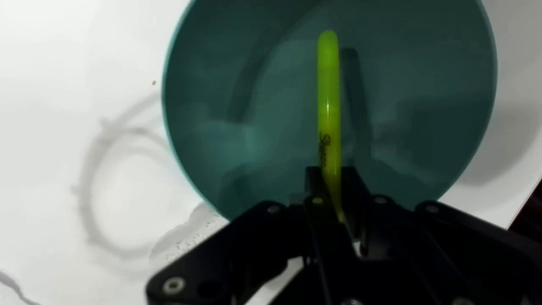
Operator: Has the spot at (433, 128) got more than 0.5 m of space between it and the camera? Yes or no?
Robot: no
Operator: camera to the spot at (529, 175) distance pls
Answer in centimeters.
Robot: 26.8 cm
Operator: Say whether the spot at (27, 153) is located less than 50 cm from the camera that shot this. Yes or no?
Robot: yes
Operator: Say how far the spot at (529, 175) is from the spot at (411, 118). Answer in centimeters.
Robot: 14.3 cm
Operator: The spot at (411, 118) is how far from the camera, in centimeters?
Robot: 21.4 cm
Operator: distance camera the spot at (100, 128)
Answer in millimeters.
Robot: 222 mm
